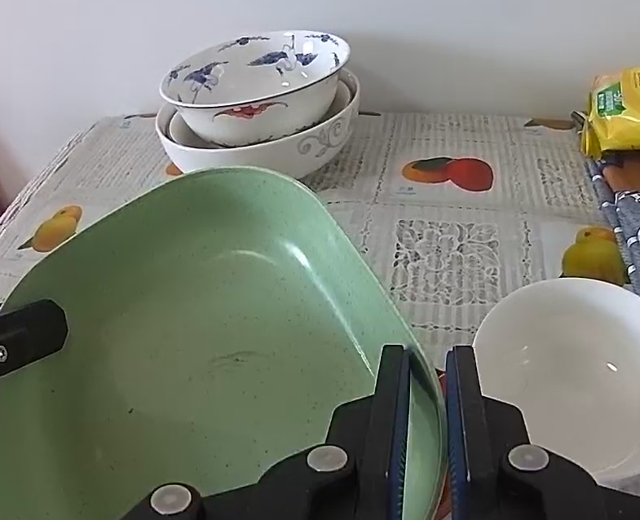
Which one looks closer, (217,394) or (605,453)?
(217,394)

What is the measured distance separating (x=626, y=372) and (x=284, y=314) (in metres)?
0.201

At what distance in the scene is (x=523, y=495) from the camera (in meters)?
0.068

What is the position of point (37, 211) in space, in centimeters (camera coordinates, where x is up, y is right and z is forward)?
(4.7, -31.4, 48.9)

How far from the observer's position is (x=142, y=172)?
51.0 cm

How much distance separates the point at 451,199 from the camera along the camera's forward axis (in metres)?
0.416

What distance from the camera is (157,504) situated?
2.78 inches

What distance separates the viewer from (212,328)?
6.38 inches

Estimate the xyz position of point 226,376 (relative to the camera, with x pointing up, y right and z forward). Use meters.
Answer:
(-0.036, -0.030, 0.154)

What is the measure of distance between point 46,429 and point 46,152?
2.205 feet

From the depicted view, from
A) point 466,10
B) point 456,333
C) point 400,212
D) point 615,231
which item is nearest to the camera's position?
point 456,333

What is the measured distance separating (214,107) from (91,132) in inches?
12.47

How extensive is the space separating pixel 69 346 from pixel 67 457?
1.55 inches

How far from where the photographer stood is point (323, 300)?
0.513ft

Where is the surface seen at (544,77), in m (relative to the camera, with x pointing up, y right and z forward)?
(0.203, 0.242, 0.489)

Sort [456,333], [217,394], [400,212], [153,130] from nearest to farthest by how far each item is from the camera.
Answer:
[217,394] → [456,333] → [400,212] → [153,130]

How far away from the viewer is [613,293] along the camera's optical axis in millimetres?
247

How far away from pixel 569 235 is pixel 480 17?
10.34 inches

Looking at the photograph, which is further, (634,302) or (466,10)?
(466,10)

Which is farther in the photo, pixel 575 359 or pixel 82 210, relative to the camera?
pixel 82 210

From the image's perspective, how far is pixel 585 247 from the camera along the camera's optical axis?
343mm

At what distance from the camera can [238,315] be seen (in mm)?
162

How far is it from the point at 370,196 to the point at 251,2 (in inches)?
10.68
